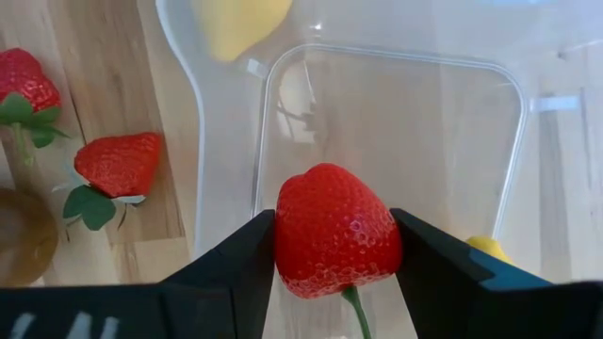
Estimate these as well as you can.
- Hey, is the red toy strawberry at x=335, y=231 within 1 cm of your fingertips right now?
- no
